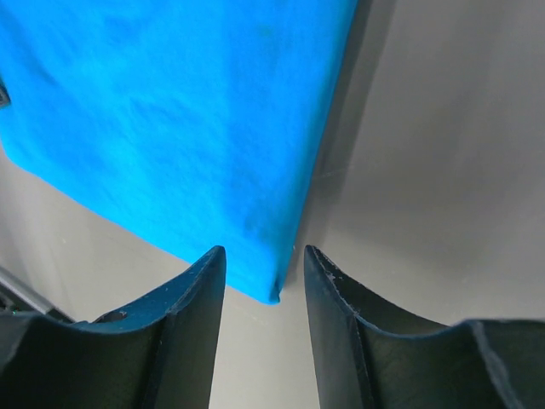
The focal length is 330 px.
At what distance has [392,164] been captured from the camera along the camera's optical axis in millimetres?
132

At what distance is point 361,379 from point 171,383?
0.119 ft

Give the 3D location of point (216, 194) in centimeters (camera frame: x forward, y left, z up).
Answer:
(16.2, 2.7, 0.6)

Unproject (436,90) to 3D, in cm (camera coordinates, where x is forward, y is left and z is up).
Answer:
(11.4, -5.6, 4.0)

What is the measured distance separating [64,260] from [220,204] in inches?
10.88

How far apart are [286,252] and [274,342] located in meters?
0.091

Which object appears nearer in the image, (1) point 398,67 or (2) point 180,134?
(1) point 398,67

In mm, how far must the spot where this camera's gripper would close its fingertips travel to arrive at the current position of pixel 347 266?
44

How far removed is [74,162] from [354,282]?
199 millimetres

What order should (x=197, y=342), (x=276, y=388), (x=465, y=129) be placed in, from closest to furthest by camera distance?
(x=197, y=342)
(x=465, y=129)
(x=276, y=388)

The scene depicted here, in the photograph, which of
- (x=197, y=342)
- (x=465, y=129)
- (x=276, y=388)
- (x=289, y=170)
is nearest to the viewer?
(x=197, y=342)

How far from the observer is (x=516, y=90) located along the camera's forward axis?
103 millimetres

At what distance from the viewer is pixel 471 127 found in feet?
0.370

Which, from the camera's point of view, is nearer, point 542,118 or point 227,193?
point 542,118

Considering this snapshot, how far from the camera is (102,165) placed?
20.2cm

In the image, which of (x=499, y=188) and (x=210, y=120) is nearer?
(x=499, y=188)

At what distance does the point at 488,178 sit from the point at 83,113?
20.5 centimetres

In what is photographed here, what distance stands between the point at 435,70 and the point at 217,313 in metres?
0.114

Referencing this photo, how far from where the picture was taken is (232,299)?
0.225 m

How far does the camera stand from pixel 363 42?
0.390ft

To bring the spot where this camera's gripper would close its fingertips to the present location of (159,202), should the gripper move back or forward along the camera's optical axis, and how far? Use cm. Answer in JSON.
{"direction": "forward", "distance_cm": 3.7}

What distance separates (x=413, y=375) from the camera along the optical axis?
0.046 m

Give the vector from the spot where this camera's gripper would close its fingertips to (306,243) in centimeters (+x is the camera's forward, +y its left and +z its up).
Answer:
(2.3, -2.1, 0.2)

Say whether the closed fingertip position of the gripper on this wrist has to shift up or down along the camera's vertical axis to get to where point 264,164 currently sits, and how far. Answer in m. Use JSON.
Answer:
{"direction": "up", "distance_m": 0.038}

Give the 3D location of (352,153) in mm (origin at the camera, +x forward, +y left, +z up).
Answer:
(139, -33, 22)

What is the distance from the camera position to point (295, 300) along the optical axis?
0.194 meters

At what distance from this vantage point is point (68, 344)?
0.037m
